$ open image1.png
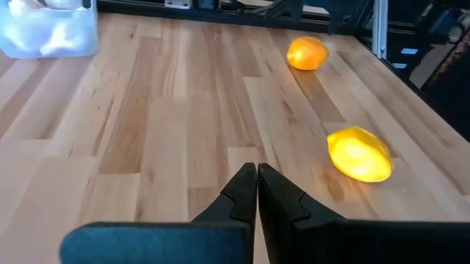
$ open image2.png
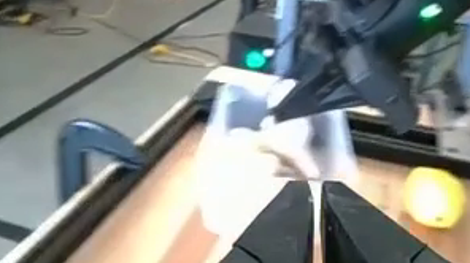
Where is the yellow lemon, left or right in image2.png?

right

